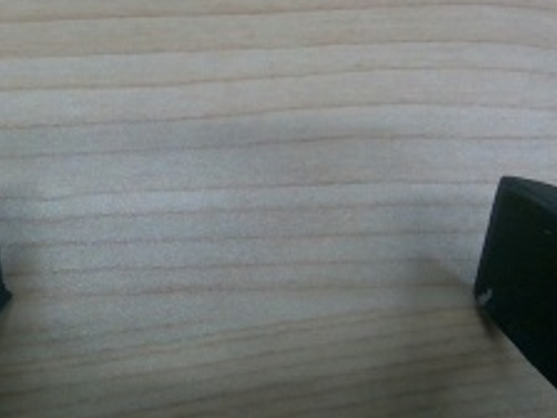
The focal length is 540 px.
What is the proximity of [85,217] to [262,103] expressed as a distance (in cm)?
4.7

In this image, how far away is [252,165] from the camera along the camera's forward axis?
11.6cm

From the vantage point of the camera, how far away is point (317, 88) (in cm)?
12.7

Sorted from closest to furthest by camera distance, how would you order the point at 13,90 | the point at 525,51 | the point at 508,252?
1. the point at 508,252
2. the point at 13,90
3. the point at 525,51

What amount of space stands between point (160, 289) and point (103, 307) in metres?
0.011

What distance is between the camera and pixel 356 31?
5.31 inches

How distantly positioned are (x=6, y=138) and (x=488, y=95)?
0.110 m

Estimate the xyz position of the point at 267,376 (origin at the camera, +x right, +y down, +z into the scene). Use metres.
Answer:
(-0.002, 0.030, 0.100)

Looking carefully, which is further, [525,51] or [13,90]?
[525,51]

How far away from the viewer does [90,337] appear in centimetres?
9.7

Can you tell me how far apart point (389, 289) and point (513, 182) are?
0.103 feet

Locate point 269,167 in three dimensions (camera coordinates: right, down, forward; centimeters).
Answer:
(-0.2, -0.9, 11.7)

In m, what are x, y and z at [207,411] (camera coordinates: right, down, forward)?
(-0.013, 0.036, 0.096)

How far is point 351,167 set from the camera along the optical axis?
0.120m

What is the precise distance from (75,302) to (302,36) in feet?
0.266

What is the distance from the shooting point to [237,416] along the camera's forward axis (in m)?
0.097

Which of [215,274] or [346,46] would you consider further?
[346,46]

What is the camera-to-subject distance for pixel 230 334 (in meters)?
0.102

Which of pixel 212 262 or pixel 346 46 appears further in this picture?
pixel 346 46

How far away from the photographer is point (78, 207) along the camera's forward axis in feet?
0.348

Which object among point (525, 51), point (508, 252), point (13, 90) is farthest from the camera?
point (525, 51)

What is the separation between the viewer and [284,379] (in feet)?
0.330

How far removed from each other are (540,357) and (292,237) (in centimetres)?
4.6
